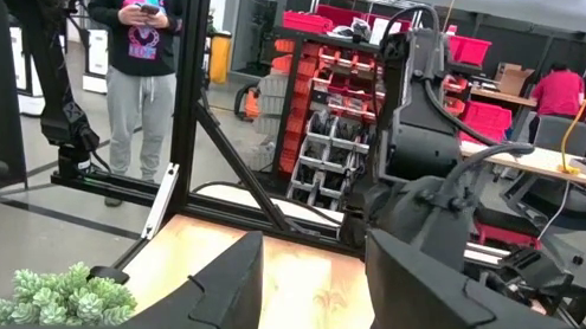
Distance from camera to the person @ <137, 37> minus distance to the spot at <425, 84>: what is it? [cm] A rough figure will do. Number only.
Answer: 142
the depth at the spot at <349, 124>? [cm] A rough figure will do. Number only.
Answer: 245
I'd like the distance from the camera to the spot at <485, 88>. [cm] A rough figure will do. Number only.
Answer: 370
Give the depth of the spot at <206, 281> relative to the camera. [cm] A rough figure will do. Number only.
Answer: 7
